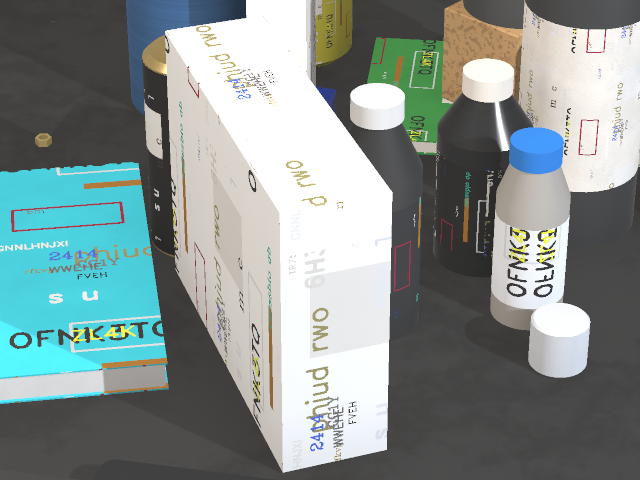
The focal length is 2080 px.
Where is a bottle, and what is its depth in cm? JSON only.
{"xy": [473, 166], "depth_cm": 121.5}
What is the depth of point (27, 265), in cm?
123.4
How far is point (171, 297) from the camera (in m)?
1.24
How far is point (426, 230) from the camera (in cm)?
130.0
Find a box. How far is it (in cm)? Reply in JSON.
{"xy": [280, 241], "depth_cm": 101.9}
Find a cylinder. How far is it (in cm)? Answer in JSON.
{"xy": [559, 340], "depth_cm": 115.4}
